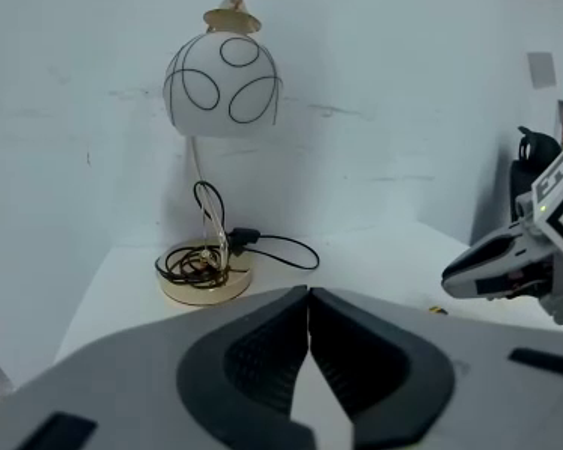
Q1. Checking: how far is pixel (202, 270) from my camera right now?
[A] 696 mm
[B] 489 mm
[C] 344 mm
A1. [C] 344 mm

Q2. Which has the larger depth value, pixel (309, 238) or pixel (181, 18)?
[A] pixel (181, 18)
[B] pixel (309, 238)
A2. [B] pixel (309, 238)

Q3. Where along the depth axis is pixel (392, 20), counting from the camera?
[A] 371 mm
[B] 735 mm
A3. [A] 371 mm

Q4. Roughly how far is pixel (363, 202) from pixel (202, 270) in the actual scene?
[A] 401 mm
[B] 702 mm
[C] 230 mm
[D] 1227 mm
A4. [A] 401 mm

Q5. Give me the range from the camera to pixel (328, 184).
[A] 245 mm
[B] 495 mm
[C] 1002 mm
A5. [B] 495 mm

